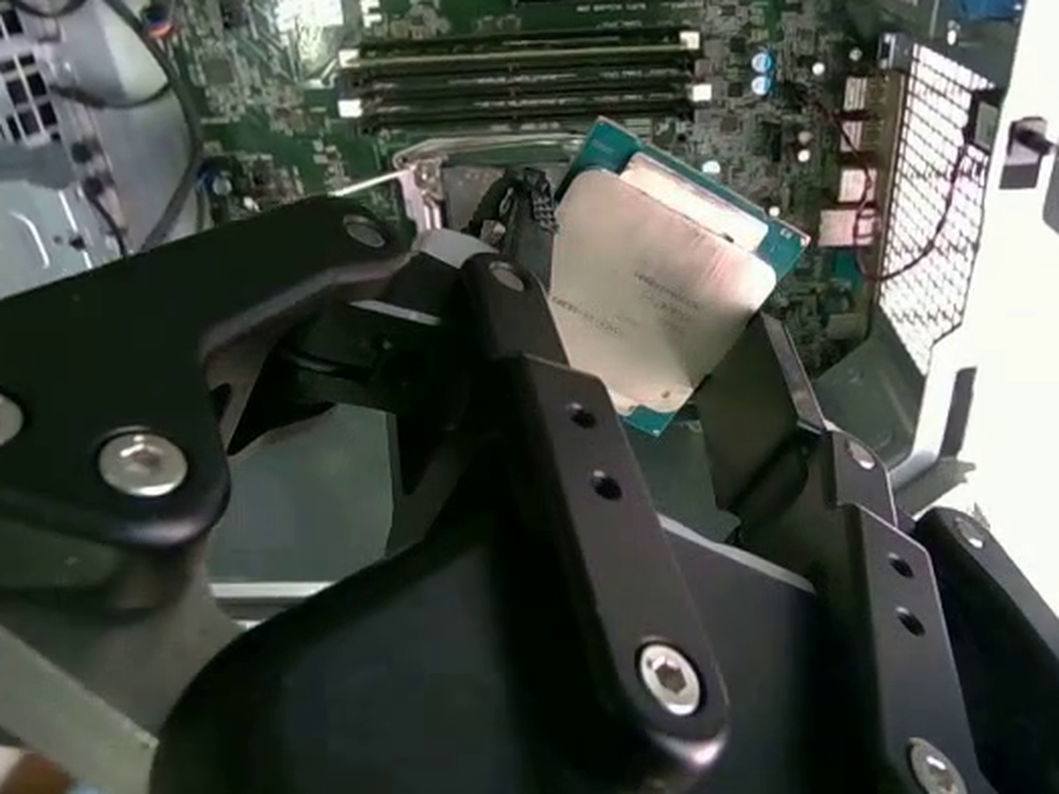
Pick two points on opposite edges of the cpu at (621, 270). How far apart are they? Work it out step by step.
True size ≈ 4.1 cm
Opposite edges: (555, 231), (735, 339)
Apparent size = √((735 − 555)² + (339 − 231)²) = 210 px
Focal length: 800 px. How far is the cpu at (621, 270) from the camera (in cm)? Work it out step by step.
Depth = focal length × true size / apparent size = 800 × 4.1 / 210 = 15.6 cm
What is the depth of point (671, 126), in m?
0.354
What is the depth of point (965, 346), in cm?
24.9
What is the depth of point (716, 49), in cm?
33.7
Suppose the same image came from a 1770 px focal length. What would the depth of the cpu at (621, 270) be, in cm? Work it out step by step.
Depth = focal length × true size / apparent size = 1770 × 4.1 / 210 = 34.6 cm
